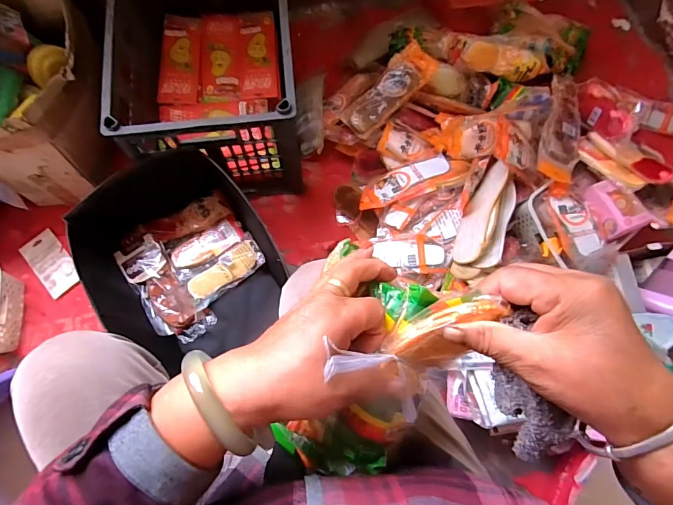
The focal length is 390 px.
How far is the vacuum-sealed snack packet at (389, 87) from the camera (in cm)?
87.9
